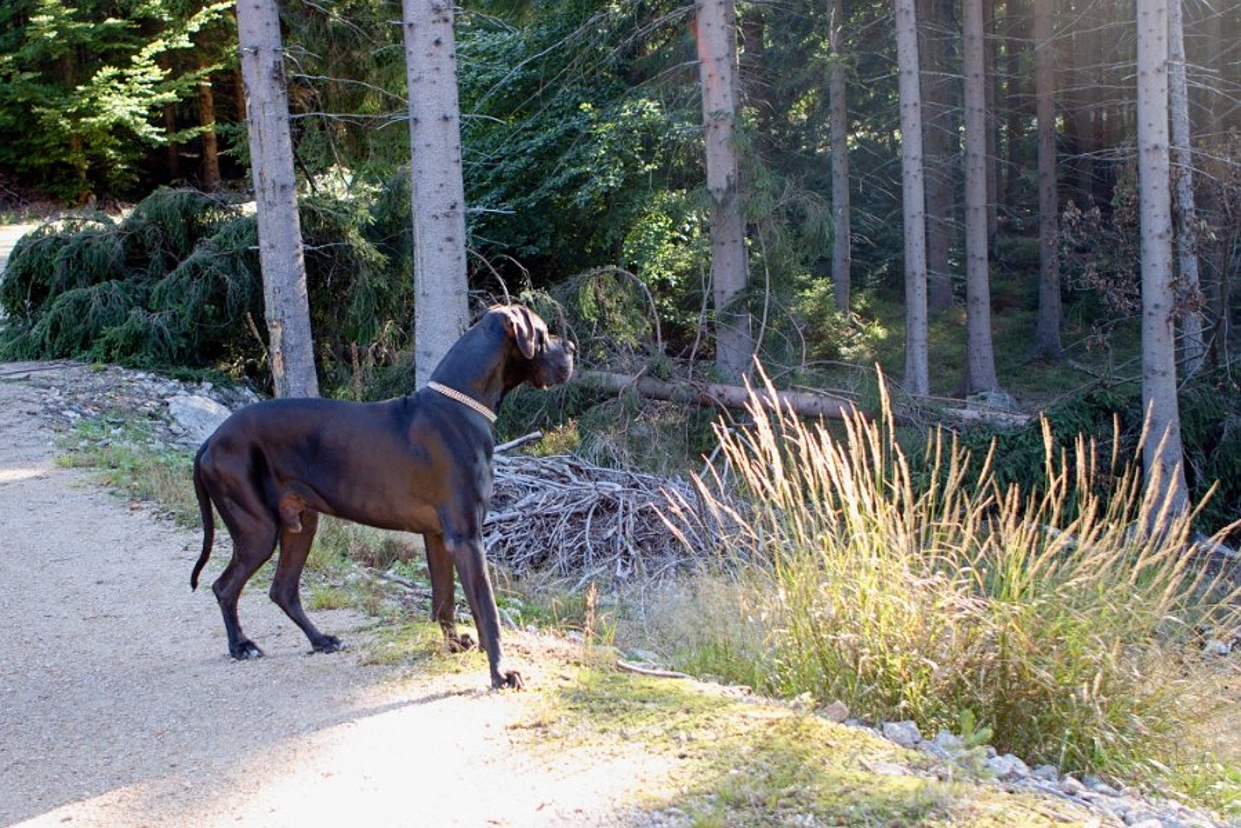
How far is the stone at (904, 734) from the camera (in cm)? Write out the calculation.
Edges: (882, 733), (921, 734)
Physical span ≈ 16.6 cm
Span in the image = √((921 - 882)² + (734 - 733)²) = 39 px
Focal length ≈ 1160 px
Depth = focal length · physical span / span in the image = 1160 · 16.6 / 39 = 493.7 cm
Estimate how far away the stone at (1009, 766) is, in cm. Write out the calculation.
Edges: (989, 768), (1027, 765)
Physical span ≈ 15.1 cm
Span in the image = √((1027 - 989)² + (768 - 765)²) = 38 px
Depth = focal length · physical span / span in the image = 1160 · 15.1 / 38 = 460.9 cm
